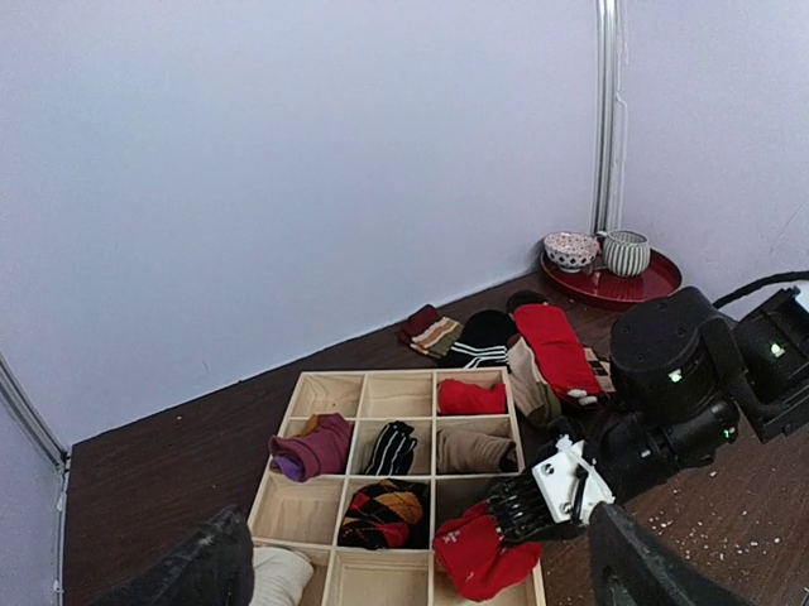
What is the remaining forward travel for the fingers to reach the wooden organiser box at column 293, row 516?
That'd be 0.217 metres.

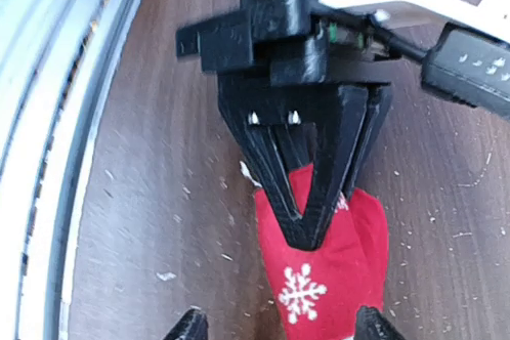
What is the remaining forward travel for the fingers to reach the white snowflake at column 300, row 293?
That'd be 0.041 metres.

